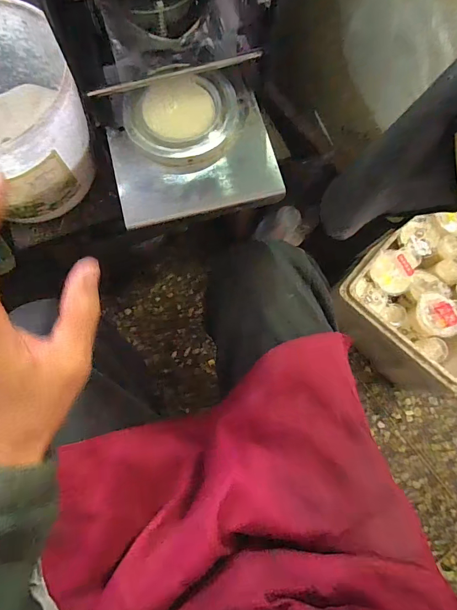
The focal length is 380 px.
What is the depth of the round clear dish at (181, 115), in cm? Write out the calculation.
Edges: (123, 120), (241, 120)
True span ≈ 13.1 cm
Span in the image = 241 - 123 = 118 px
Depth = focal length · true span / span in the image = 380 · 13.1 / 118 = 42.2 cm
